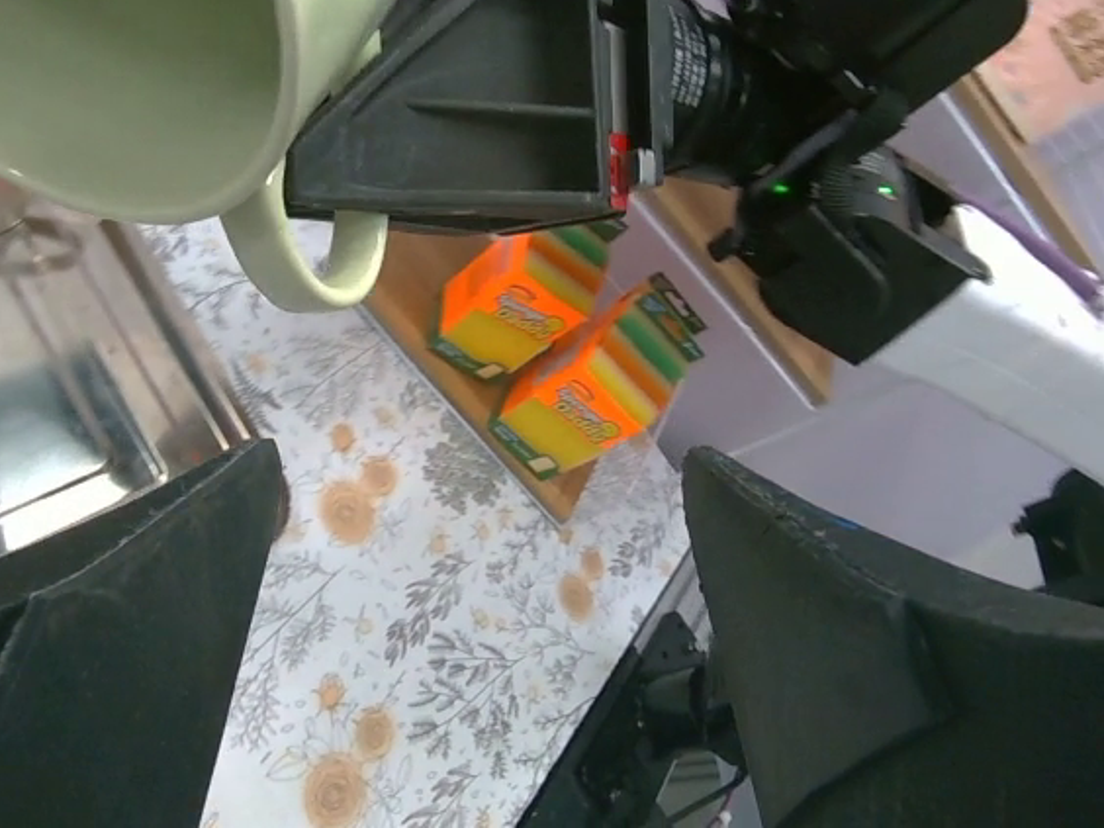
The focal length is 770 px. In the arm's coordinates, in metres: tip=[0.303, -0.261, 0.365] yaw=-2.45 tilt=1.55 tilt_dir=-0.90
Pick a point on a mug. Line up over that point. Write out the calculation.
Mug: at (130, 49)
Spot straight below the gripper: (20, 747)
Gap right in the picture ≈ -0.085 m, after correcting for the viewing angle (in raw pixels, the point is right of the landing spot)
Gap up in the picture ≈ 0.069 m
Picture right, in the arm's axes = (cos(yaw), sin(yaw)) = (cos(-2.45), sin(-2.45)) = (-0.770, -0.638)
Picture up, in the arm's axes = (-sin(yaw), cos(yaw)) = (0.638, -0.770)
Move = gap right × picture right + gap up × picture up = -0.085 × (-0.770, -0.638) + 0.069 × (0.638, -0.770) = (0.109, 0.001) m
New position = tip + move = (0.303, -0.261) + (0.109, 0.001) = (0.412, -0.260) m
Length of the move = √(0.109² + 0.001²) = 0.109 m
Lined up before moving (within 0.02 m)? 0.109 ≥ 0.02, so no
